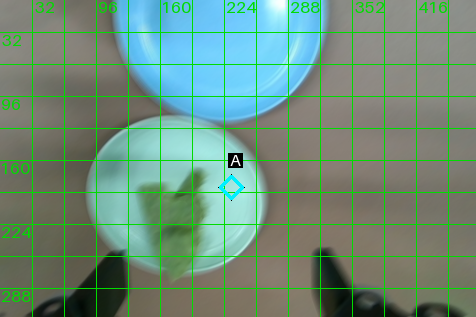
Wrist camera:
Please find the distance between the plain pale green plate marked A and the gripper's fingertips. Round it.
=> 21 cm
